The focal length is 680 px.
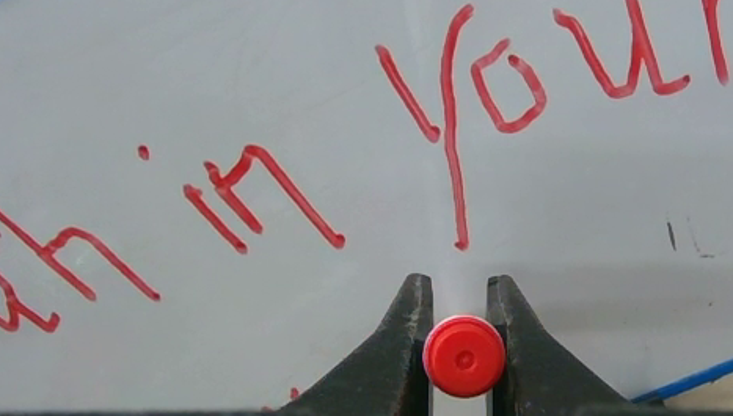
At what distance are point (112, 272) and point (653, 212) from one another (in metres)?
0.156

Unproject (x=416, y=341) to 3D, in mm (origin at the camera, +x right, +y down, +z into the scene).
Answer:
(8, 21, 107)

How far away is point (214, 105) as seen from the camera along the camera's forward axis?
0.179 meters

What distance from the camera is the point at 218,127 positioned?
0.598ft

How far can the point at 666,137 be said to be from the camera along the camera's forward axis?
177mm

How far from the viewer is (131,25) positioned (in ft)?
0.556

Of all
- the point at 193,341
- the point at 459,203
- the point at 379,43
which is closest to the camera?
the point at 379,43

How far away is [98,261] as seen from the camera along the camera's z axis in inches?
8.01

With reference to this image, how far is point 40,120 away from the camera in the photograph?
18.2 cm

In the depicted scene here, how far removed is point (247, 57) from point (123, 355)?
0.347 ft

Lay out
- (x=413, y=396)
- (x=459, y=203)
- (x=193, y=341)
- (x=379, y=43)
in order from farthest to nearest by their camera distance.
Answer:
(x=193, y=341), (x=459, y=203), (x=379, y=43), (x=413, y=396)

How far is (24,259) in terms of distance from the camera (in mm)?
203

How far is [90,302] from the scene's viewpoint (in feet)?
0.691

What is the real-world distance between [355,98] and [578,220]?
73mm

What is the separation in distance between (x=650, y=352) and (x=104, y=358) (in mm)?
174

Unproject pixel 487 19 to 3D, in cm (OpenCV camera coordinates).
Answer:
(3.0, -4.6, 16.6)

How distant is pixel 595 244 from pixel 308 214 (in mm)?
84

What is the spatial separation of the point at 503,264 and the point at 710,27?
0.285 ft

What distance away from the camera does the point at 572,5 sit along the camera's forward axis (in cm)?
16.2

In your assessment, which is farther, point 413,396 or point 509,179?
point 509,179

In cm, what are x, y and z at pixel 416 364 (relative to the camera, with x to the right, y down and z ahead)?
(0.8, 2.3, 10.0)

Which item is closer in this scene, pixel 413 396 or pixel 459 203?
pixel 413 396

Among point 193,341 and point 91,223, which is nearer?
point 91,223
